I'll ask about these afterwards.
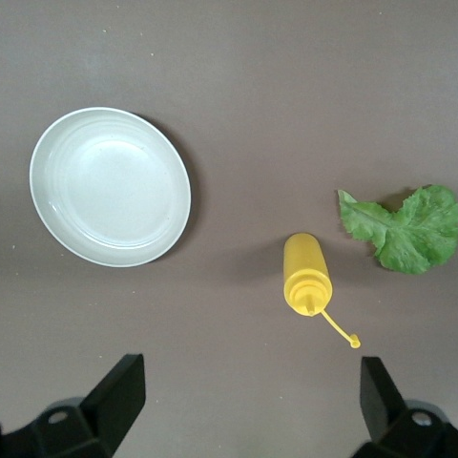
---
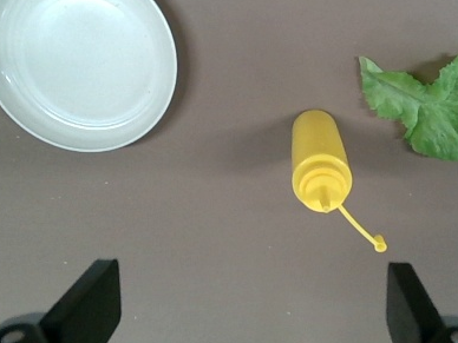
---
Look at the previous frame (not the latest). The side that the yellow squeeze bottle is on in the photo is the right.
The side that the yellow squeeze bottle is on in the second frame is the right.
